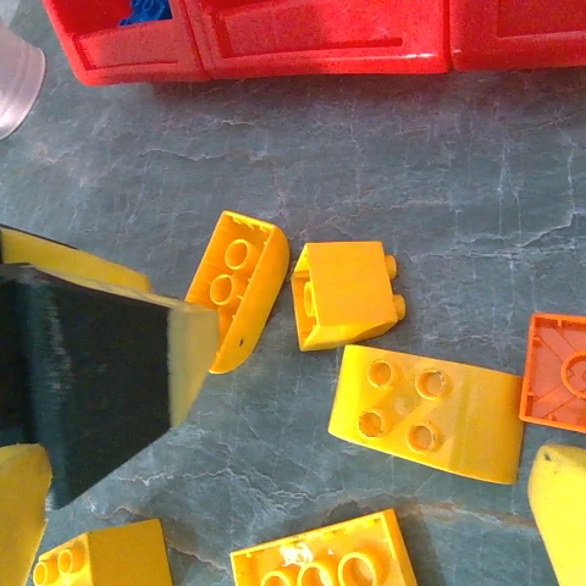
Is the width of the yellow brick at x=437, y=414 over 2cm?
Yes
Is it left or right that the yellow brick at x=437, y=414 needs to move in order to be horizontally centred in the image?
Left
